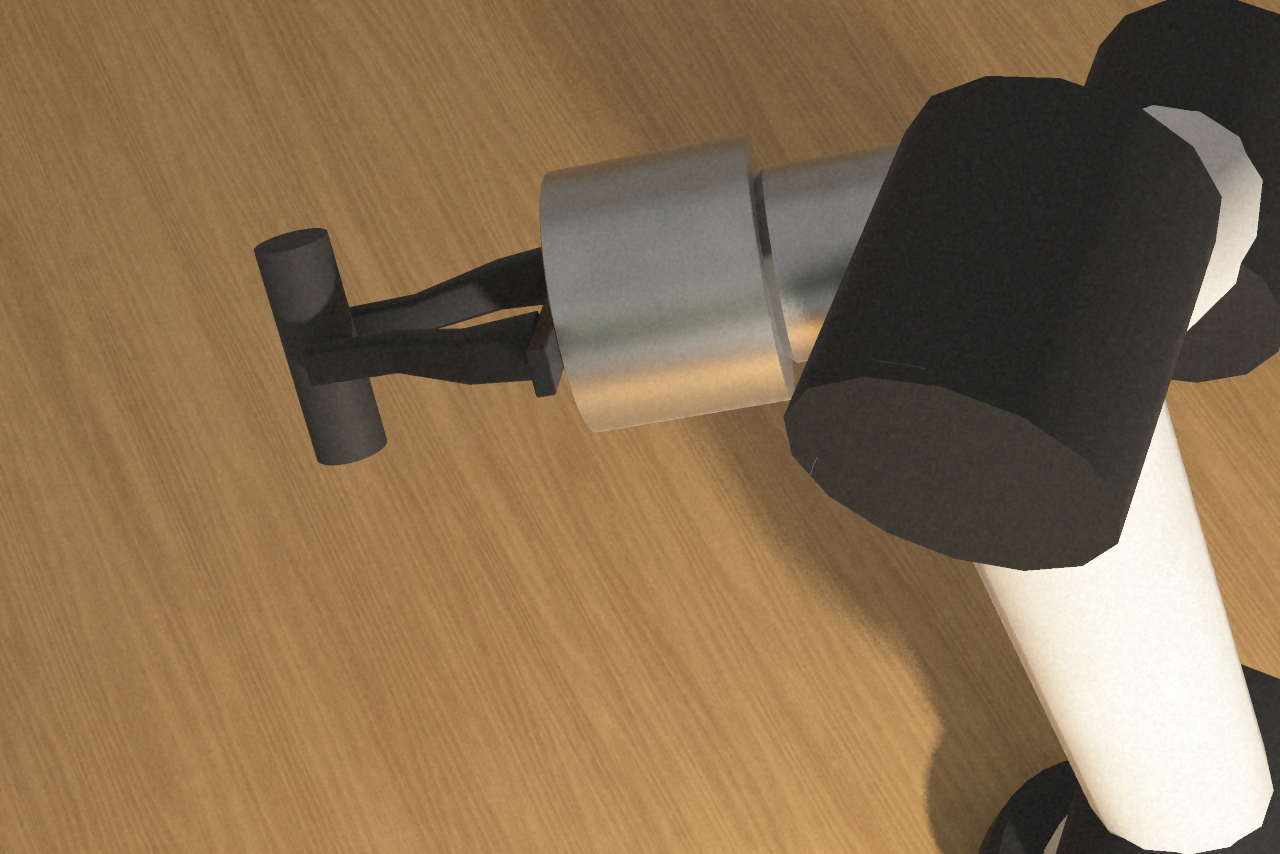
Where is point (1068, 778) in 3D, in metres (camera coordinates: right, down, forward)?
(0.173, 0.142, 0.746)

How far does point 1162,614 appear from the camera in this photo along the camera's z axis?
18.94 inches

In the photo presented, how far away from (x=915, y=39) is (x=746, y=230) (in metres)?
0.461

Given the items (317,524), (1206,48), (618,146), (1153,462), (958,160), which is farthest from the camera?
(618,146)

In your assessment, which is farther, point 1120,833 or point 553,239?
point 1120,833

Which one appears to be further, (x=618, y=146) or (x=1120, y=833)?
(x=618, y=146)

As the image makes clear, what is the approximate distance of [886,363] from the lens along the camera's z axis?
1.259ft

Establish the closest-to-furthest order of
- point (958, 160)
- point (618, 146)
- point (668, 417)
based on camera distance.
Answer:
point (958, 160), point (668, 417), point (618, 146)

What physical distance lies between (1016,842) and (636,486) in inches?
9.04

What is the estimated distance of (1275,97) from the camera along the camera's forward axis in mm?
523

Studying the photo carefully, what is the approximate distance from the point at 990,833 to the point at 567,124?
1.329 feet

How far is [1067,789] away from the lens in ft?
2.441

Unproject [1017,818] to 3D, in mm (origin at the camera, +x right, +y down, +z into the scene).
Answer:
(151, 156, 738)

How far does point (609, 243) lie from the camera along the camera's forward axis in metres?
0.537

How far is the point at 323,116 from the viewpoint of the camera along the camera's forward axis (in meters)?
0.926

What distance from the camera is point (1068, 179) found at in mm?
398

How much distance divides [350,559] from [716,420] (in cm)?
17.8

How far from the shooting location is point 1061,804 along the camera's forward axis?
0.741 meters

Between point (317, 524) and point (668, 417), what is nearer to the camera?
point (668, 417)

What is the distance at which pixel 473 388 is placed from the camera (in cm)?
85.9

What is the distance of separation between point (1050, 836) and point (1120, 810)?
16.4 centimetres

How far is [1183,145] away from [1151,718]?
18.2cm

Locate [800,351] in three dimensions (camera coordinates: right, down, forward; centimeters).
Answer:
(4.8, -2.3, 55.7)
